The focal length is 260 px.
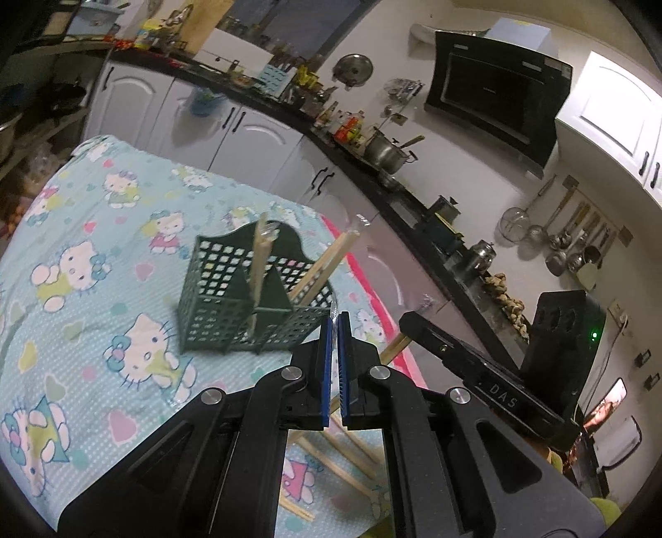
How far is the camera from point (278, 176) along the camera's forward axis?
1.48m

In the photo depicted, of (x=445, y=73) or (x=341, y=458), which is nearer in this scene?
(x=341, y=458)

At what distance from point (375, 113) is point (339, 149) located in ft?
2.86

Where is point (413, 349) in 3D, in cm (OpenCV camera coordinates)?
(23.0, 23.7, 65.3)

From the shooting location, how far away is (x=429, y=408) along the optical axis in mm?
67

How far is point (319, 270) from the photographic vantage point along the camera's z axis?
0.35 metres

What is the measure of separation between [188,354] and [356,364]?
0.845 feet

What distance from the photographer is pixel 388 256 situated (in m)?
0.79

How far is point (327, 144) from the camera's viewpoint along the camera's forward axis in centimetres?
116.8

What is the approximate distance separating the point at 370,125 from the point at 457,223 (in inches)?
43.12

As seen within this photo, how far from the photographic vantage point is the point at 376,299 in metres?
0.65

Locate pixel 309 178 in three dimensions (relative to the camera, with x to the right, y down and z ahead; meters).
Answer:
(-0.105, -0.424, 1.226)

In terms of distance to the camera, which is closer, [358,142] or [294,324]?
[294,324]

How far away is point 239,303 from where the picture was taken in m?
0.24

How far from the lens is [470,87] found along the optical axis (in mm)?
988

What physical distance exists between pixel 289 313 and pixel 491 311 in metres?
0.84

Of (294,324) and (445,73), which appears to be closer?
(294,324)

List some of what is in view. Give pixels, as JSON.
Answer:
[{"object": "dark green mesh utensil basket", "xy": [232, 306]}, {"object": "Hello Kitty tablecloth", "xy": [83, 290]}]
